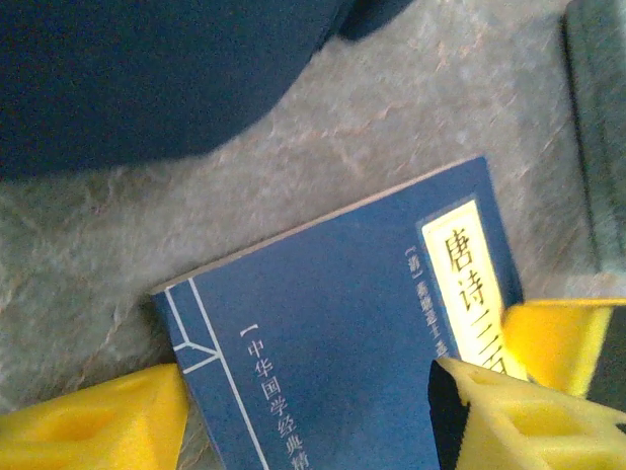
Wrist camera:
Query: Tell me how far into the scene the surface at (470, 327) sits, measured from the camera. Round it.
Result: 14 centimeters.
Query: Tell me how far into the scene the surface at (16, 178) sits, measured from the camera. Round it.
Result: 8 centimeters.
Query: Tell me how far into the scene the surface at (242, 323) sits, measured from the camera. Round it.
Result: 9 centimeters.
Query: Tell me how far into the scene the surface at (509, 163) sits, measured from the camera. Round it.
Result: 19 centimeters.
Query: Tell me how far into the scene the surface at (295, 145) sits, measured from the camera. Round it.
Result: 12 centimeters.
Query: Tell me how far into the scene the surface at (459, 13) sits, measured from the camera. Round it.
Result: 18 centimeters.
